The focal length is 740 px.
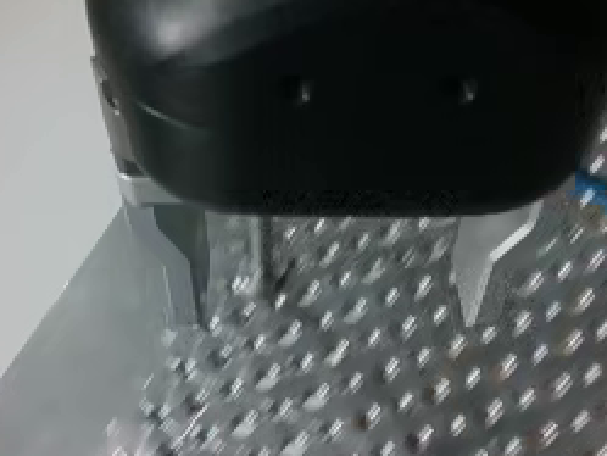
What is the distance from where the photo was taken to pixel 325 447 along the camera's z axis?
264mm

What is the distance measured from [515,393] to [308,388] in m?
0.077

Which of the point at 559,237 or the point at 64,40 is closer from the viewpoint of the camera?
the point at 559,237

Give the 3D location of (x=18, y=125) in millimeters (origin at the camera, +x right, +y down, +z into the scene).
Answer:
(-138, -49, 358)

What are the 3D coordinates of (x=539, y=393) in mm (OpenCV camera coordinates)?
(88, 62, 277)

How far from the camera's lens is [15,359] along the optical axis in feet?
0.924

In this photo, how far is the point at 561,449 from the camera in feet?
0.869

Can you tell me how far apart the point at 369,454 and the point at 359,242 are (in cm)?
9.1

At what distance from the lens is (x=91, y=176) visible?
33.9 cm

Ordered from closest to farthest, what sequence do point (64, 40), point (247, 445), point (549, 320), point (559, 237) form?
point (247, 445) → point (549, 320) → point (559, 237) → point (64, 40)

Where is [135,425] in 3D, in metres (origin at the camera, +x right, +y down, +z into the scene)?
(-0.062, 0.072, 0.266)

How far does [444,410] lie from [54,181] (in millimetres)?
199

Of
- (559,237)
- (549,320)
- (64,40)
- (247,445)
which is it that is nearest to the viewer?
(247,445)

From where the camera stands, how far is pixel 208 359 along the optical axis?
28.2 cm

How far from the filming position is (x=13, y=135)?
0.354 m

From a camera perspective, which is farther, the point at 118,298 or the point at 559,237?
the point at 559,237

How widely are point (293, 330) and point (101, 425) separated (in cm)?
8.1

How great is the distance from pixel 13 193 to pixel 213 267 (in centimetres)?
10.3

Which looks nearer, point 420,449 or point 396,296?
point 420,449

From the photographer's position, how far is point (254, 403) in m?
0.272

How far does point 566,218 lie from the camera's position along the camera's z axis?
0.322 metres

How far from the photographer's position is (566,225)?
320mm

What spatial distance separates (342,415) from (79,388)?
99 millimetres
